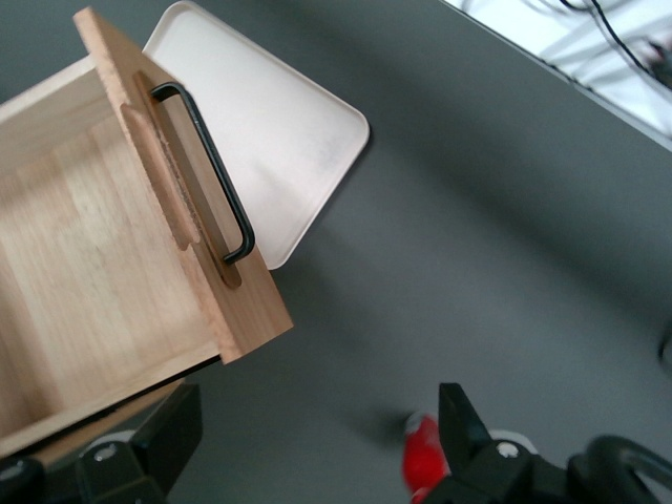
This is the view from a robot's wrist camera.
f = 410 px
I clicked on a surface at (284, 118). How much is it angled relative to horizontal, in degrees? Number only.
0

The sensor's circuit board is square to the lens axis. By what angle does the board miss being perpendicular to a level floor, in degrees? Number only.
79

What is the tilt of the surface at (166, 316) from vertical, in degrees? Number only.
88

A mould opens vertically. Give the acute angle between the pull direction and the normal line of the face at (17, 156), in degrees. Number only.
80

